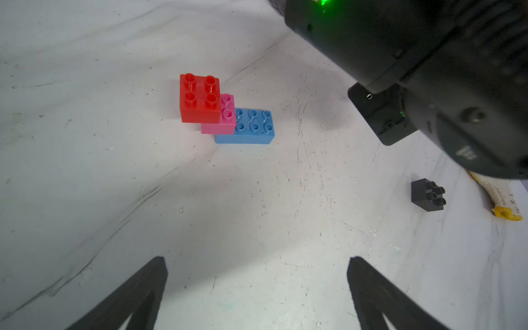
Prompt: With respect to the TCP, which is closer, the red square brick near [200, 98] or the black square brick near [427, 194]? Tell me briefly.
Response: The nearer one: the red square brick.

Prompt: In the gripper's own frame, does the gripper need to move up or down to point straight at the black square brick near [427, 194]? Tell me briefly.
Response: The gripper should go down.

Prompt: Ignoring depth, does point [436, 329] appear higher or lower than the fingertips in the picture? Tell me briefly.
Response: Point [436, 329] is lower in the picture.

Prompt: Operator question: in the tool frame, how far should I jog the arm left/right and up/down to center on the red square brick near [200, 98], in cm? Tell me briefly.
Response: Move 4.8 cm left and 6.3 cm up.

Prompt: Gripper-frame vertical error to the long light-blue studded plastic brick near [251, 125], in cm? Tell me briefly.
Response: It's 3.2 cm up in the gripper's frame.

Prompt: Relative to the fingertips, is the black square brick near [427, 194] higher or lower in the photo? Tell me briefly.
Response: The black square brick near [427, 194] is higher in the photo.

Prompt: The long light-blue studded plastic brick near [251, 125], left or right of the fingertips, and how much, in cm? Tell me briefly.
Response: Roughly 0.9 cm left.

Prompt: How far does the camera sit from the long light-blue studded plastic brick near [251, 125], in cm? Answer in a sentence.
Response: The long light-blue studded plastic brick near [251, 125] sits about 19.7 cm away.

